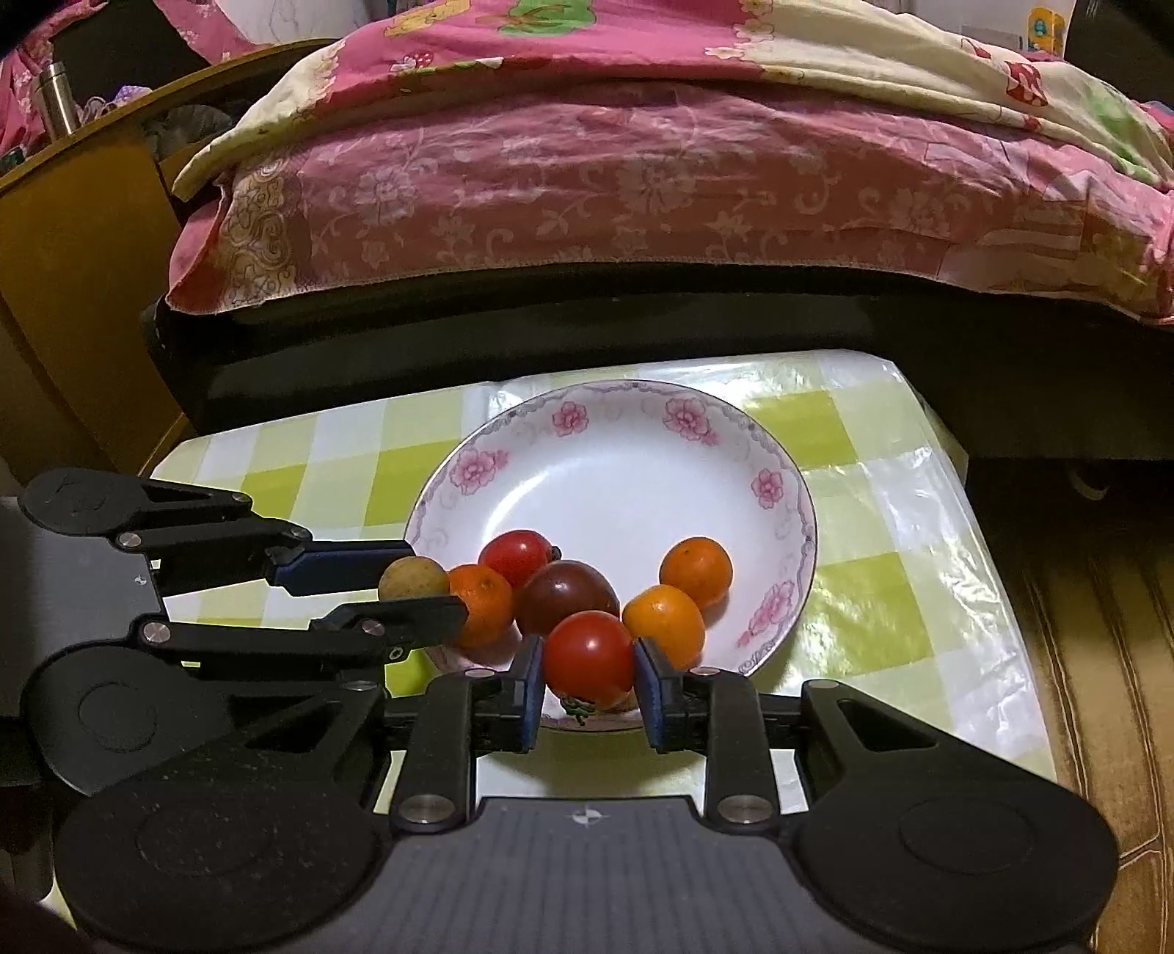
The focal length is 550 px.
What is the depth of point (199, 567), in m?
0.133
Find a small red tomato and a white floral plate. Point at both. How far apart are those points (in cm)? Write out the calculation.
Small red tomato: pixel (588, 657), depth ≈ 14.1 cm
White floral plate: pixel (617, 472), depth ≈ 28.0 cm
Difference across the image ≈ 6.2 cm
Depth difference = 28.0 − 14.1 = 13.9 cm
Straight-line distance = √(difference across the image² + depth difference²) = √(6.2² + 13.9²) = 15.2 cm
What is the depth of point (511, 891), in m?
0.042
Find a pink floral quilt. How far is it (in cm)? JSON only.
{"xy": [633, 170], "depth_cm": 25.8}
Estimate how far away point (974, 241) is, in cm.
24.7
